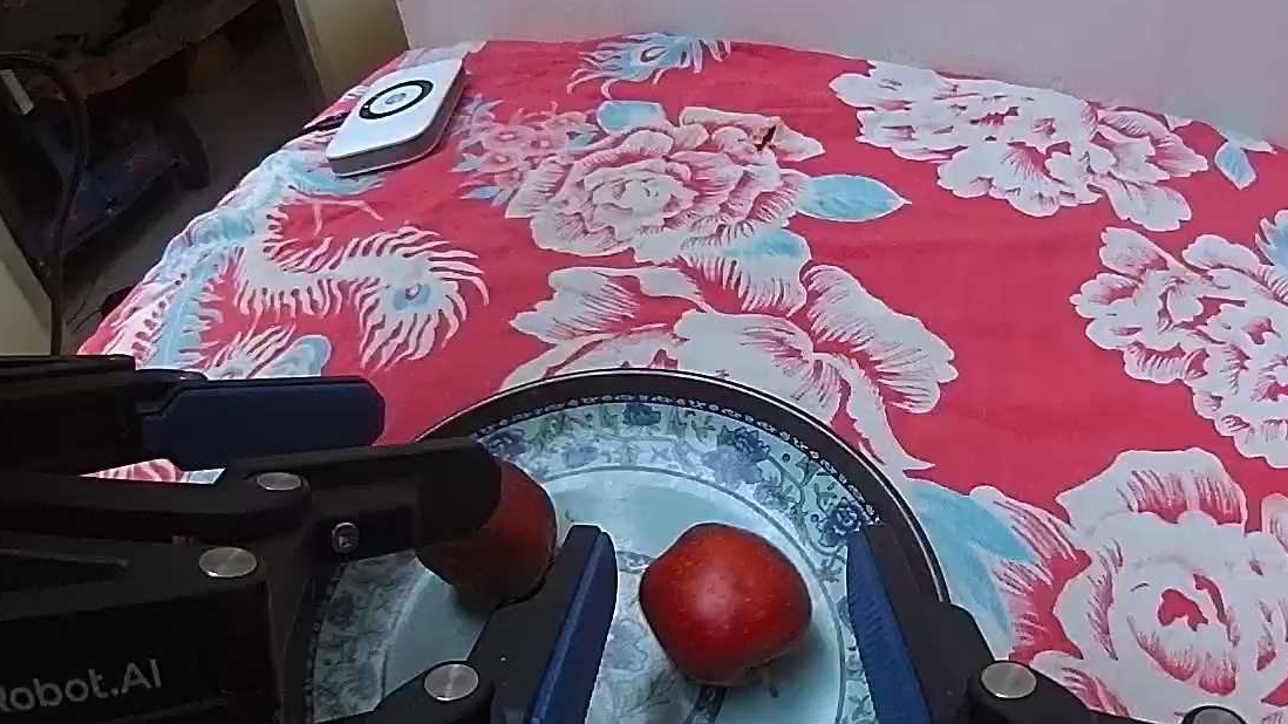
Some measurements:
[INFO] lens-to-red apple near column 723, row 600 distance (cm): 12.6
[INFO] the red apple near column 723, row 600 physical width (cm): 2.9
